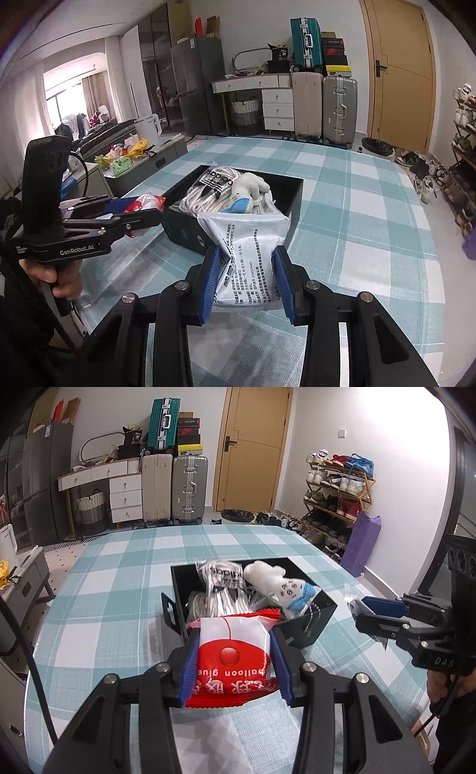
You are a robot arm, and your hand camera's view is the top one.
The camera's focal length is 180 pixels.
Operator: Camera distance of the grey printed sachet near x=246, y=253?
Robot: The distance between the lens and the grey printed sachet near x=246, y=253 is 0.118 meters.
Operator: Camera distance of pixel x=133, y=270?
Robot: The distance between the lens and pixel x=133, y=270 is 0.224 meters.
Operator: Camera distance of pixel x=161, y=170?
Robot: The distance between the lens and pixel x=161, y=170 is 0.494 meters.
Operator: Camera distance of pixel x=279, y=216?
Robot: The distance between the lens and pixel x=279, y=216 is 0.139 meters.
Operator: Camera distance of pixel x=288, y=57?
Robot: The distance between the lens and pixel x=288, y=57 is 1.393 meters.
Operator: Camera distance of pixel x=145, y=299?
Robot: The distance between the lens and pixel x=145, y=299 is 0.072 meters.
